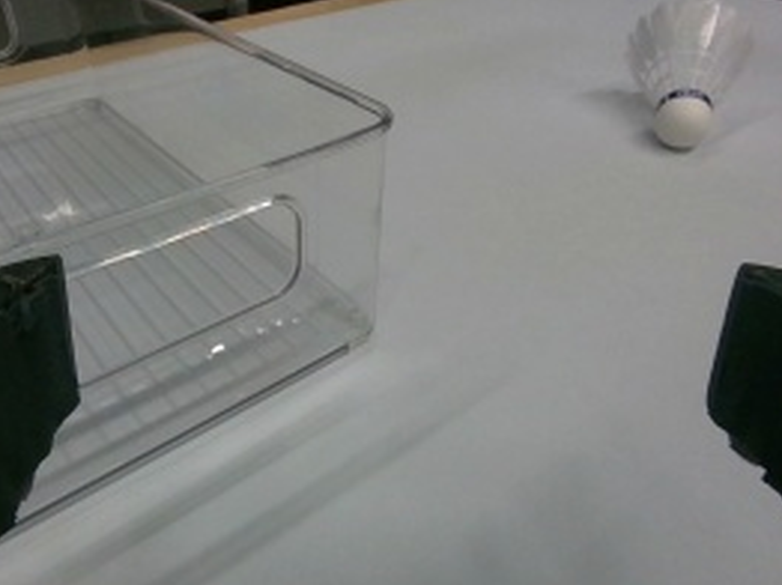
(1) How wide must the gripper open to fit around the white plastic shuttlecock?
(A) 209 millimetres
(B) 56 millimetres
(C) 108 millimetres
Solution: (B) 56 millimetres
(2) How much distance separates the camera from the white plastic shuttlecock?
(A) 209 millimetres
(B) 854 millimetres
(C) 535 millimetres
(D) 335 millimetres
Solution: (D) 335 millimetres
